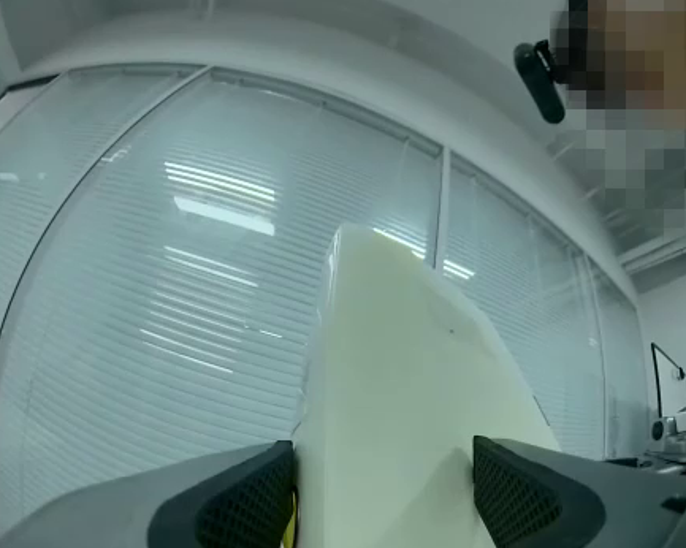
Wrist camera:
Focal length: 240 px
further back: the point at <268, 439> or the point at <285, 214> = the point at <285, 214>
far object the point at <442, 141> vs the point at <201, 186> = the point at <442, 141>
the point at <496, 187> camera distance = 39 inches
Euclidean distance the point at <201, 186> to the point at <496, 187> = 45 inches
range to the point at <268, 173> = 27 inches
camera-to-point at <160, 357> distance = 16 inches
